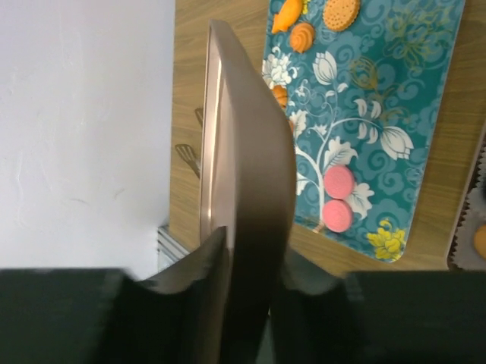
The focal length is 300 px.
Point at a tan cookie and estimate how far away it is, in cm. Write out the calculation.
Pixel: (339, 15)
Endpoints: (323, 15), (357, 15)
Span in pixels = 357 − 323 = 34 px
Actual span ≈ 4.4 cm
Distance = focal length × actual span ÷ span in pixels = 300 × 4.4 ÷ 34 = 38.8 cm
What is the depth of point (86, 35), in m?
0.642
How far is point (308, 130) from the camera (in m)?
0.430
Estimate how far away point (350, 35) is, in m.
0.364
